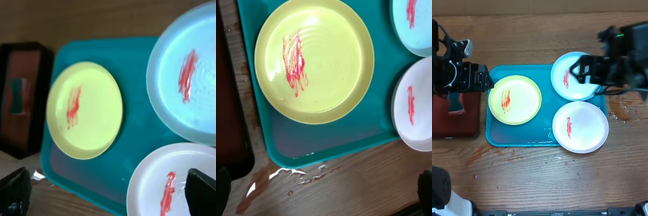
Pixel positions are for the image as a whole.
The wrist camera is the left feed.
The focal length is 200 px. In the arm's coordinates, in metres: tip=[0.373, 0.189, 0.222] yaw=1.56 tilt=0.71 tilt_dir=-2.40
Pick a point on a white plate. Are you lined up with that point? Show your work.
White plate: at (180, 186)
Spot straight below the gripper: (184, 139)
Gap right in the picture ≈ -0.004 m
Gap up in the picture ≈ -0.067 m
Picture right, in the arm's axes = (cos(yaw), sin(yaw)) = (cos(1.56), sin(1.56)) = (0.011, 1.000)
Picture up, in the arm's axes = (-sin(yaw), cos(yaw)) = (-1.000, 0.011)
Move = gap right × picture right + gap up × picture up = -0.004 × (0.011, 1.000) + (-0.067) × (-1.000, 0.011) = (0.067, -0.005) m
New position = tip + move = (0.373, 0.189) + (0.067, -0.005) = (0.440, 0.184) m
Distance to move = √(0.067² + (-0.005)²) = 0.067 m
Lined up (within 0.02 m)? 0.067 ≥ 0.02, so no
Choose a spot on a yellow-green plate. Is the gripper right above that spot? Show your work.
Yellow-green plate: at (85, 110)
Spot straight below the gripper: (184, 139)
Gap right in the picture ≈ -0.188 m
Gap up in the picture ≈ 0.046 m
Picture right, in the arm's axes = (cos(yaw), sin(yaw)) = (cos(1.56), sin(1.56)) = (0.011, 1.000)
Picture up, in the arm's axes = (-sin(yaw), cos(yaw)) = (-1.000, 0.011)
Move = gap right × picture right + gap up × picture up = -0.188 × (0.011, 1.000) + 0.046 × (-1.000, 0.011) = (-0.048, -0.187) m
New position = tip + move = (0.373, 0.189) + (-0.048, -0.187) = (0.325, 0.002) m
Distance to move = √((-0.048)² + (-0.187)²) = 0.193 m
Lined up (within 0.02 m)? 0.193 ≥ 0.02, so no
